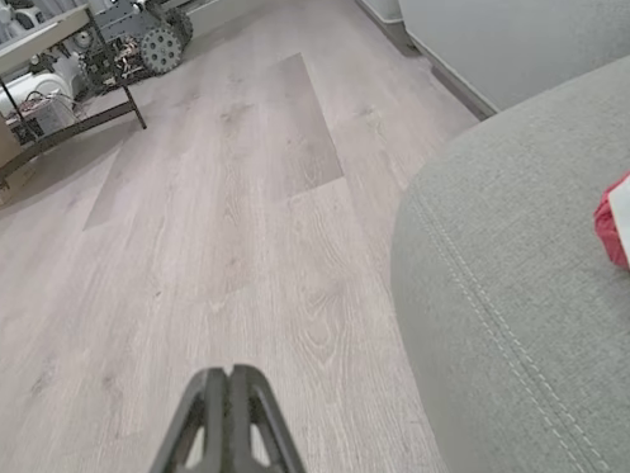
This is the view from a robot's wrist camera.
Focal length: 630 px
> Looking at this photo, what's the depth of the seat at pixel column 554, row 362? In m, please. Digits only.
0.29
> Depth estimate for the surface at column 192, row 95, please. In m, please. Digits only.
2.48
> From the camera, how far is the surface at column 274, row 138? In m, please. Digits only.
1.72
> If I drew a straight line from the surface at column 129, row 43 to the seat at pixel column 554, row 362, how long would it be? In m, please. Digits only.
3.20
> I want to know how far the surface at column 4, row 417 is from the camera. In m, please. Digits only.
1.04
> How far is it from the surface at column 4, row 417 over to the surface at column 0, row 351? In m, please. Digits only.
0.27
